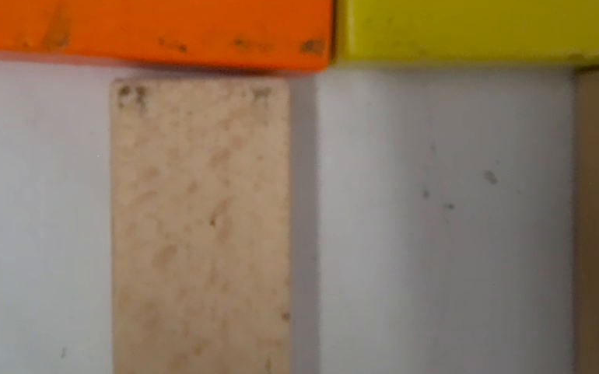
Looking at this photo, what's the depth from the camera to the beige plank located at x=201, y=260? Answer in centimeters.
8.4 cm

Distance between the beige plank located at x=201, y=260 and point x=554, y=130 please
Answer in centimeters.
7.7 cm

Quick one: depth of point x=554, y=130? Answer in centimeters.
11.6 cm

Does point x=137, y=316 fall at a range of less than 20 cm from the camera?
yes

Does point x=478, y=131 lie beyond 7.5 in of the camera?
no

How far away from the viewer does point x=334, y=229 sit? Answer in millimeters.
105 mm

